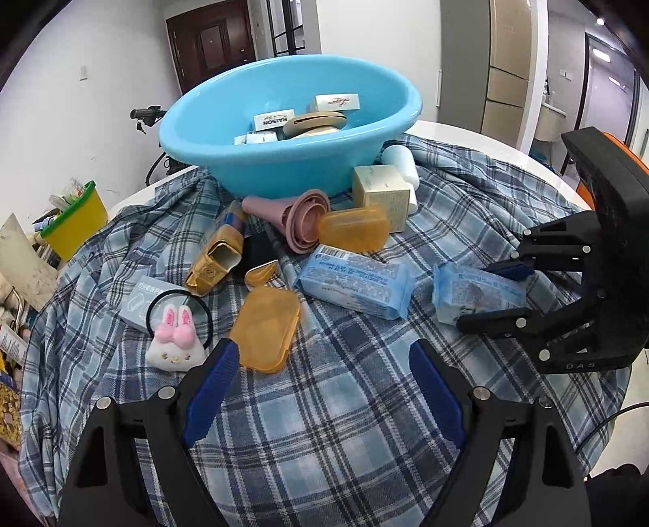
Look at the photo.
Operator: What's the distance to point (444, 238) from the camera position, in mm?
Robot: 228 mm
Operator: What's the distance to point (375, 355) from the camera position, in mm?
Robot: 160 mm
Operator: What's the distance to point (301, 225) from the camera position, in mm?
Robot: 197 mm
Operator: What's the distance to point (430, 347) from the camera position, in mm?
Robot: 97 mm
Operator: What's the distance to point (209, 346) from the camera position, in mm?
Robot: 172 mm
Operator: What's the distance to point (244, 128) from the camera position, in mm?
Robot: 334 mm
